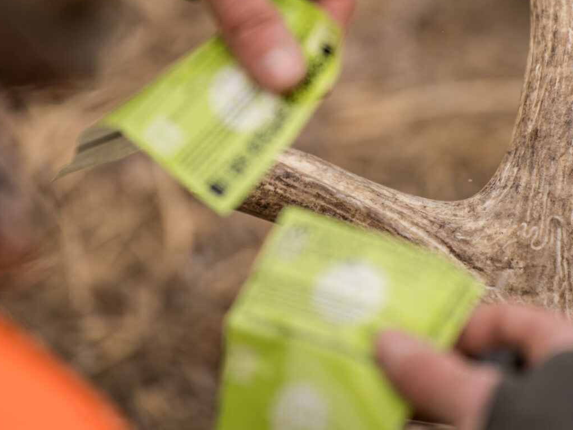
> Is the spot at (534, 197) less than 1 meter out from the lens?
Yep.
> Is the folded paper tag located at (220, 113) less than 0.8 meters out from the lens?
Yep.
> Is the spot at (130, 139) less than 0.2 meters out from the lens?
Nope.
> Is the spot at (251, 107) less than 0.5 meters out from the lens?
Yep.
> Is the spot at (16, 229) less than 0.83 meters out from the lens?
Yep.
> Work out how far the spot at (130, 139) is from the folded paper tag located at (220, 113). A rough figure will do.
4 centimeters.
